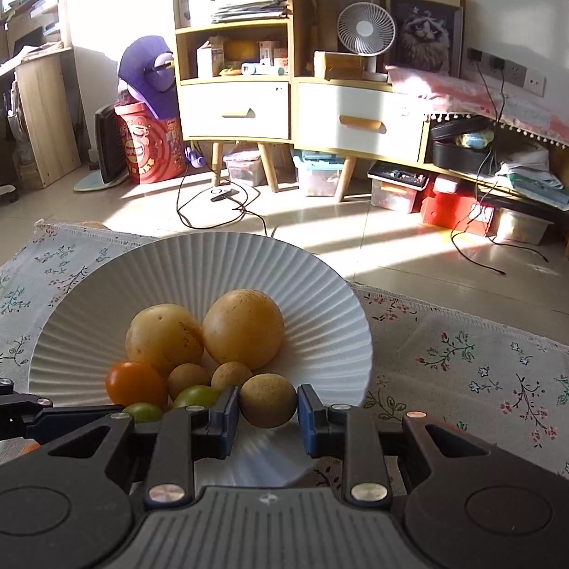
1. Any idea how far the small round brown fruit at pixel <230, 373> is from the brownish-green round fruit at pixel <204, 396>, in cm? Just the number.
2.2
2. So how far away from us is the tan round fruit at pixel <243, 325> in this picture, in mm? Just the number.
192
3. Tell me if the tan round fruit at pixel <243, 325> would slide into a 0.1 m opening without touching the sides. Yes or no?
yes
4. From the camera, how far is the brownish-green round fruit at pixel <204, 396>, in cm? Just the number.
16.2
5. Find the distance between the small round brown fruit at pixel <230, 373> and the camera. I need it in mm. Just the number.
179
